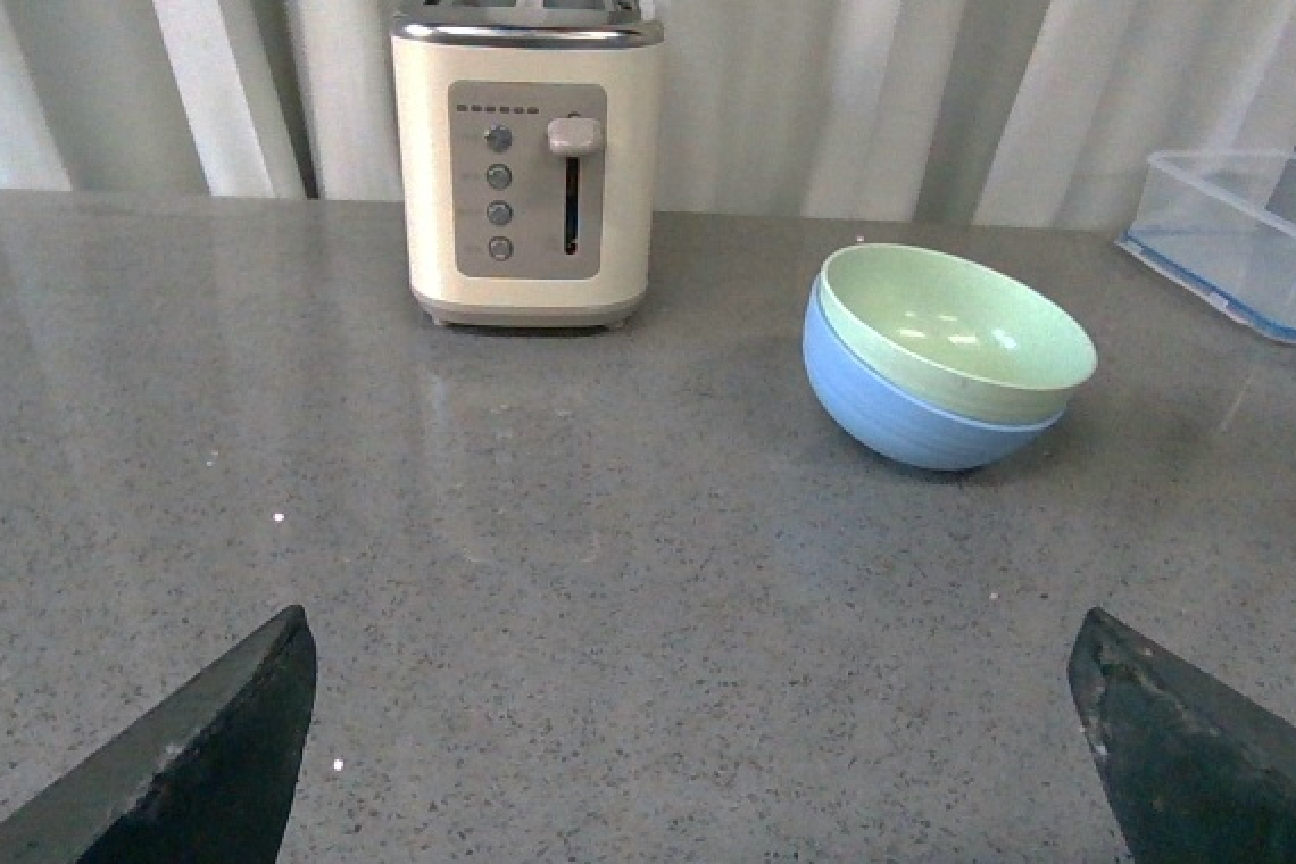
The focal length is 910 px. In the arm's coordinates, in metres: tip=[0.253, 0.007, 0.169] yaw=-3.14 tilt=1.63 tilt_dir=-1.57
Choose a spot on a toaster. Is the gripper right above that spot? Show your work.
Toaster: pixel (526, 73)
Spot straight below the gripper: below the picture
Error right in the picture ≈ -0.048 m
Error up in the picture ≈ 0.437 m
Picture right, in the arm's axes = (cos(yaw), sin(yaw)) = (cos(-3.14), sin(-3.14)) = (-1.000, -0.002)
Picture up, in the arm's axes = (-sin(yaw), cos(yaw)) = (0.002, -1.000)
Move = error right × picture right + error up × picture up = -0.048 × (-1.000, -0.002) + 0.437 × (0.002, -1.000) = (0.049, -0.437) m
New position = tip + move = (0.253, 0.007) + (0.049, -0.437) = (0.302, -0.430) m
Length of the move = √(0.049² + (-0.437)²) = 0.440 m
Lined up (within 0.02 m)? 0.440 ≥ 0.02, so no
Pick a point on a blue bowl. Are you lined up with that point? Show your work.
Blue bowl: pixel (896, 424)
Spot straight below the gripper: below the picture
Error right in the picture ≈ 0.134 m
Error up in the picture ≈ 0.307 m
Picture right, in the arm's axes = (cos(yaw), sin(yaw)) = (cos(-3.14), sin(-3.14)) = (-1.000, -0.002)
Picture up, in the arm's axes = (-sin(yaw), cos(yaw)) = (0.002, -1.000)
Move = error right × picture right + error up × picture up = 0.134 × (-1.000, -0.002) + 0.307 × (0.002, -1.000) = (-0.133, -0.307) m
New position = tip + move = (0.253, 0.007) + (-0.133, -0.307) = (0.120, -0.300) m
Length of the move = √((-0.133)² + (-0.307)²) = 0.335 m
Lined up (within 0.02 m)? 0.335 ≥ 0.02, so no
